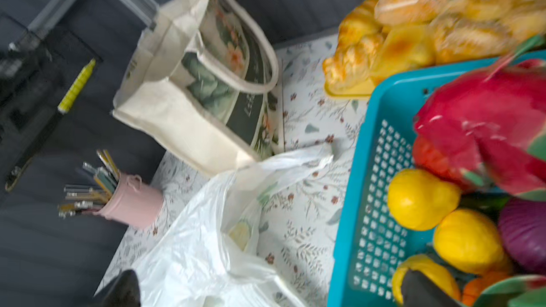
**Question:** On which side of the tote do the gripper's jaws appear in the photo, left or right?
**Answer:** Right.

**Question:** To be at the purple onion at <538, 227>, must the tote go farther from the camera or closer to it?
**Answer:** Closer.

**Question:** If the robot picked up the purple onion, which horizontal direction would it need to carry it to reach the basket at <385, 156>?
**Answer:** Left.

